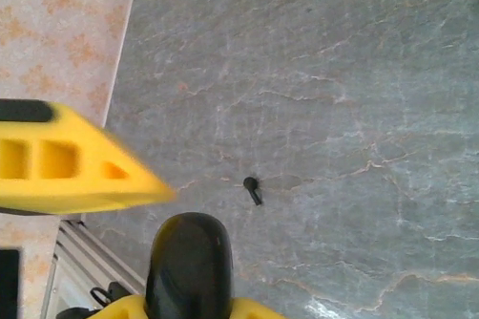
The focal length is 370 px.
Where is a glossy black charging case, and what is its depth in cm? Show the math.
Location: (187, 249)
Opposite edges: (146, 311), (229, 311)
Apparent size = 229 − 146 = 83 px
Physical size ≈ 1.8 cm
Depth = focal length × physical size / apparent size = 370 × 1.8 / 83 = 8.0 cm
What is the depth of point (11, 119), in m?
0.099
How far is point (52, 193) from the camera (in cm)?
9.4
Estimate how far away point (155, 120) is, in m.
0.542
